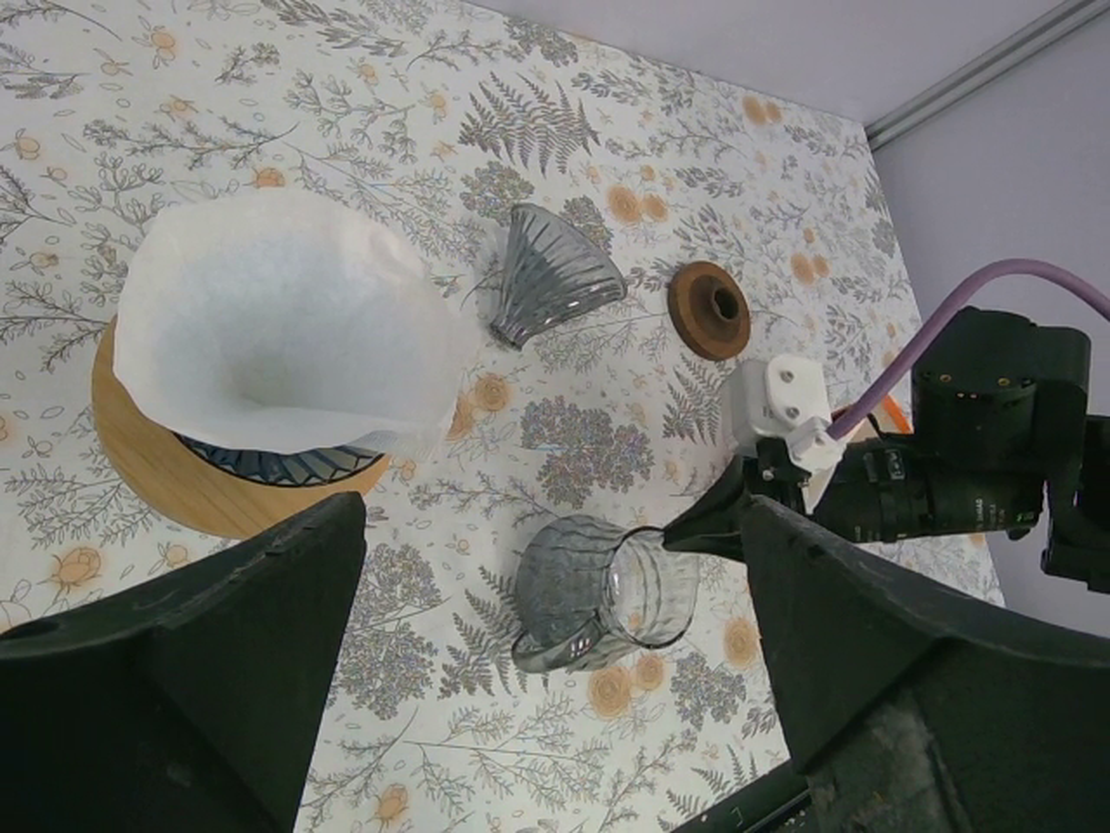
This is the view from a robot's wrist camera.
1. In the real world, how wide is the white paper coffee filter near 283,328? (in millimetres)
My estimate is 110 mm.
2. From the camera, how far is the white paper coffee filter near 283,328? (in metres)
0.259 m, roughly.
